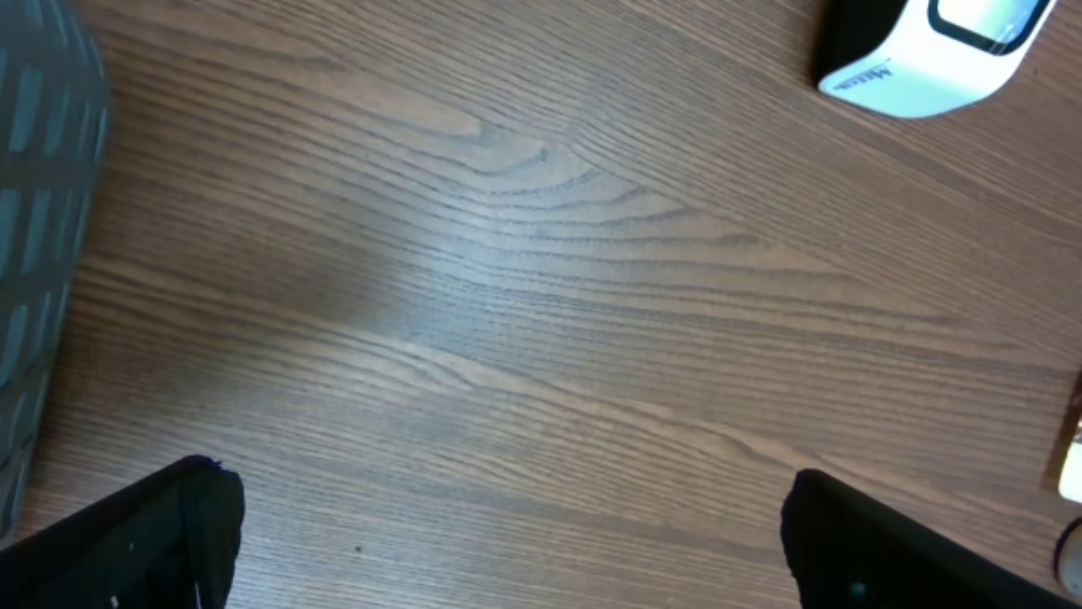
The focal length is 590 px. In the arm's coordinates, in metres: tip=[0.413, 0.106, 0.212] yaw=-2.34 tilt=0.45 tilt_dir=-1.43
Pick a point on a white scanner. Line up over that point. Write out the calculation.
White scanner: at (947, 31)
Going straight down, the gripper lands at: (383, 306)
Offset right in the image ~ 0.284 m
Offset up in the image ~ 0.145 m
Image right, in the arm's axes = (cos(yaw), sin(yaw)) = (cos(-2.34), sin(-2.34)) = (-0.696, -0.718)
Image up, in the arm's axes = (-sin(yaw), cos(yaw)) = (0.718, -0.696)
Move = offset right * image right + offset up * image up = 0.284 * (-0.696, -0.718) + 0.145 * (0.718, -0.696) = (-0.094, -0.305) m
Target = tip + move = (0.413, 0.106) + (-0.094, -0.305) = (0.319, -0.199) m
Distance to move = sqrt((-0.094)**2 + (-0.305)**2) = 0.319 m
Already lined up (within 0.02 m)? 0.319 >= 0.02, so no
